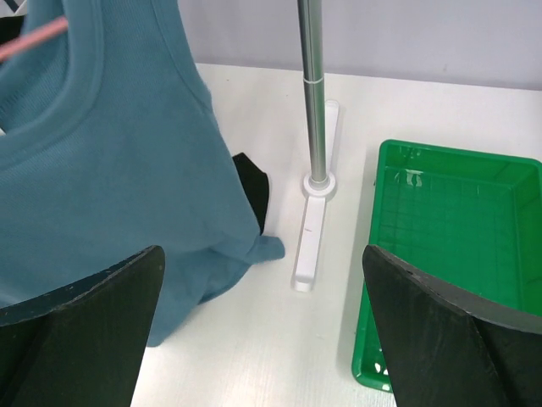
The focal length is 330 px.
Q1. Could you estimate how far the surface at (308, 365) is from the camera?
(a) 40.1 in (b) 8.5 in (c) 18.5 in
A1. c

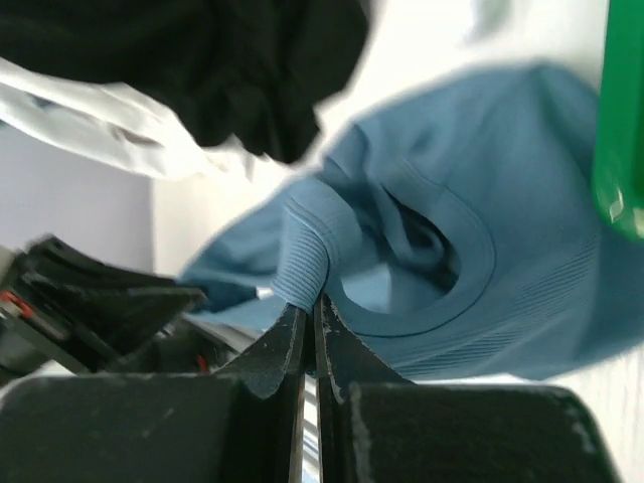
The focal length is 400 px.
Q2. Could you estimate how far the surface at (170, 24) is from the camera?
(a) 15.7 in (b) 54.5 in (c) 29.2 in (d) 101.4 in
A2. a

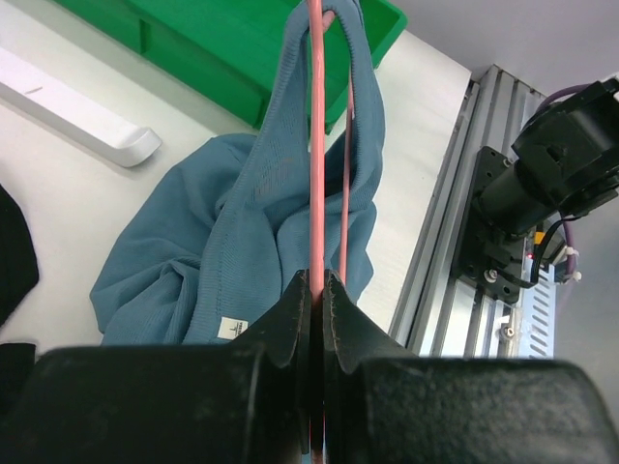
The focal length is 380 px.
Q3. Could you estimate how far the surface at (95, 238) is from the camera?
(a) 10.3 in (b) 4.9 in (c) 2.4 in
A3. a

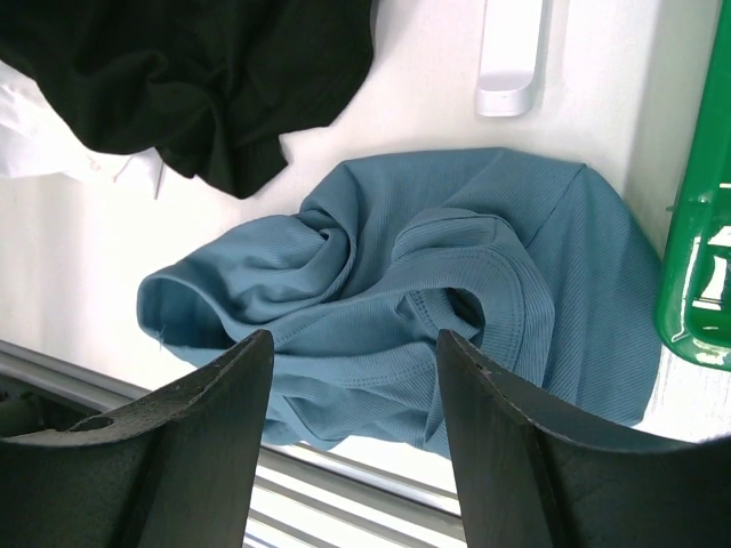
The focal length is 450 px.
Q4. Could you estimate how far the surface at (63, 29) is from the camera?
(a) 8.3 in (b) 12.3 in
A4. b

